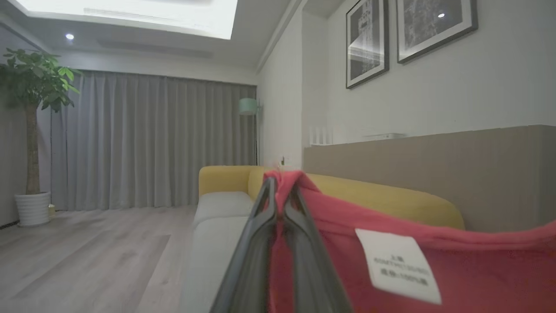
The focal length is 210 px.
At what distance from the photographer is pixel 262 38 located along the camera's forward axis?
2870 mm

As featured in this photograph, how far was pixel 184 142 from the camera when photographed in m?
3.517

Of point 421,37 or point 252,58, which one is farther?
point 252,58

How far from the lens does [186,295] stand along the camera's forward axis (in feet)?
2.255

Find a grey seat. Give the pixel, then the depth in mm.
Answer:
(223, 236), 1151 mm

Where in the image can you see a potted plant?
(32, 86)

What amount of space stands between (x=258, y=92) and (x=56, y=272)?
3.312 meters

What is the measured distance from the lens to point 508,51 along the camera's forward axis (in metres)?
0.779

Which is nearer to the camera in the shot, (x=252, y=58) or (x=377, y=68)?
(x=377, y=68)

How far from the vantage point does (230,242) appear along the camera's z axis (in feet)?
3.491

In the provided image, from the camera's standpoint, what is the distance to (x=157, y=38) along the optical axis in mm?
2883

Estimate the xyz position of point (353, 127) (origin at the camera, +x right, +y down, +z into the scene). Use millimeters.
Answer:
(608, -308, 1700)

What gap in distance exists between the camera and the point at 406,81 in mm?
1239

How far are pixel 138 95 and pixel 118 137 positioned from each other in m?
0.728

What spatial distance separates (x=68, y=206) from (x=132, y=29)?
2682 millimetres

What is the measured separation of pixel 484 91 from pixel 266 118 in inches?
103.60

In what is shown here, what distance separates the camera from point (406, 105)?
4.060ft

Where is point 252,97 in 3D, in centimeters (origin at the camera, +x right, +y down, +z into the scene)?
(-46.6, -126.2, 388.4)

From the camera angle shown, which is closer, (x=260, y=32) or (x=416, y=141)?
(x=416, y=141)
